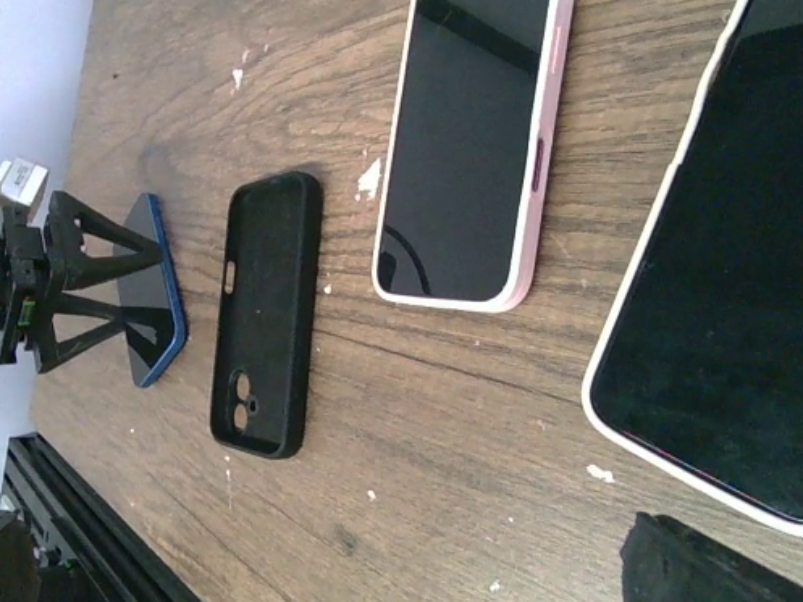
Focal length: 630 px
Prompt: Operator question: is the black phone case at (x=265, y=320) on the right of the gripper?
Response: no

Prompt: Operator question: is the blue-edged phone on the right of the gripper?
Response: no

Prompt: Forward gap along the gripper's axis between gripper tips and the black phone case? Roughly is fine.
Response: 25 cm

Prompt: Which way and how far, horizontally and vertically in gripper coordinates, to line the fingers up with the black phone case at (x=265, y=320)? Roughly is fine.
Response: left: 3 cm, down: 8 cm

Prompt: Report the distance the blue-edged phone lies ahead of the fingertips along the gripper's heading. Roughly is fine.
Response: 34 cm

